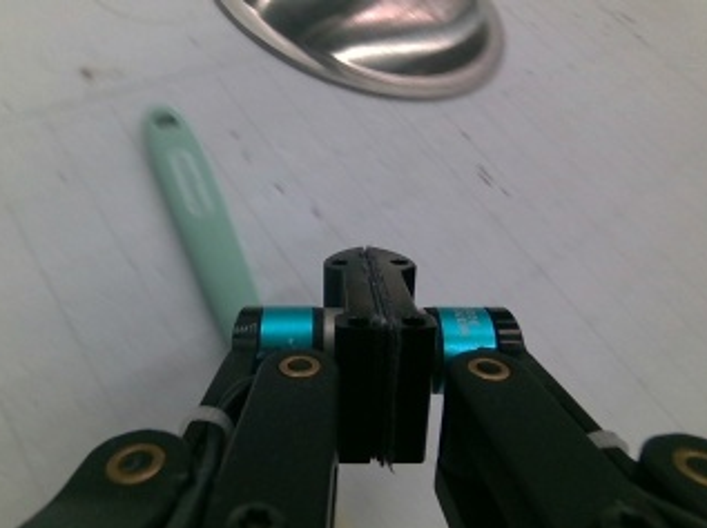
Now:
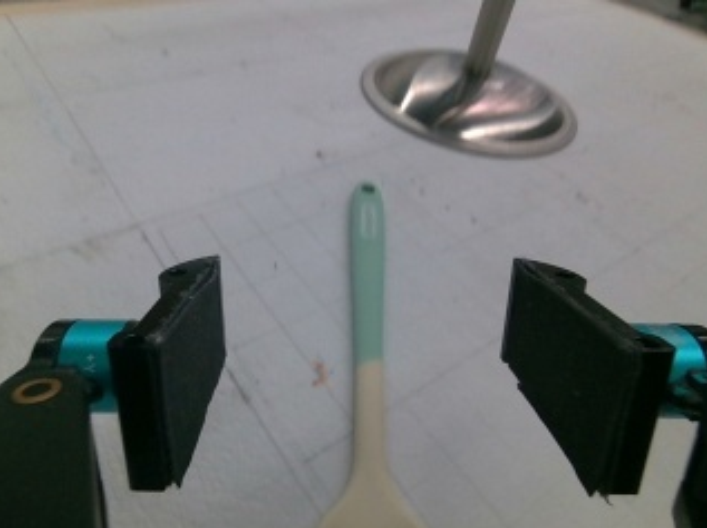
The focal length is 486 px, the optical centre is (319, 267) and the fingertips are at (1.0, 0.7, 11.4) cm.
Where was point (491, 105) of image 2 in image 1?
[390, 13]
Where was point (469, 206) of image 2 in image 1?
[316, 185]
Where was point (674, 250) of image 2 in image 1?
[587, 271]
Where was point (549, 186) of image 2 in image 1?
[444, 152]
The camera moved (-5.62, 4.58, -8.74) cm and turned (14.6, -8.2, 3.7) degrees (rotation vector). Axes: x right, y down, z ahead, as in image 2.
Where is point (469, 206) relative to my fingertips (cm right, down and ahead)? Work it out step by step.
In image 1: (316, 185)
Lens distortion: small
Without the rotation = (316, 185) rotated by (-14.6, 8.2, -3.7) degrees = (385, 308)
Parallax in y = 308 - 206 = 102 px
Pixels from centre = 308 - 267 = 41 px
Depth = (focal length * move down - pixels from centre * move ahead) / parallax = (486 * 4.58 - 41 * (-8.74)) / 102 = (2225.88 - (-358.34)) / 102 = 2584.22 / 102 = 25.3 cm
Right of the camera = (x - centre x) * depth / focal length = (469 - 319) * 25.3 / 486 = 7.8 cm
Down from the camera = (y - centre y) * depth / focal length = (206 - 267) * 25.3 / 486 = -3.2 cm
From the fingertips = (right, down, depth) - fingertips = (7.8, -3.2, 25.3) - (1.0, 0.7, 11.4) = (6.8, -3.9, 13.9) cm
Between the fingers? no
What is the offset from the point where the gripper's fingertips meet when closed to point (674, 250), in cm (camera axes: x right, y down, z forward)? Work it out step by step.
In image 1: (587, 271)
Lens distortion: small
Without the rotation = (587, 271) rotated by (-14.6, 8.2, -3.7) degrees = (701, 382)
Parallax in y = 382 - 250 = 132 px
Pixels from centre = 382 - 267 = 115 px
Depth = (focal length * move down - pixels from centre * move ahead) / parallax = (486 * 4.58 - 115 * (-8.74)) / 132 = (2225.88 - (-1005.1)) / 132 = 3230.98 / 132 = 24.5 cm
Right of the camera: about 18.1 cm
Down from the camera: about -0.9 cm
From the fingertips = (right, down, depth) - fingertips = (18.1, -0.9, 24.5) - (1.0, 0.7, 11.4) = (17.1, -1.6, 13.1) cm
Between the fingers? no
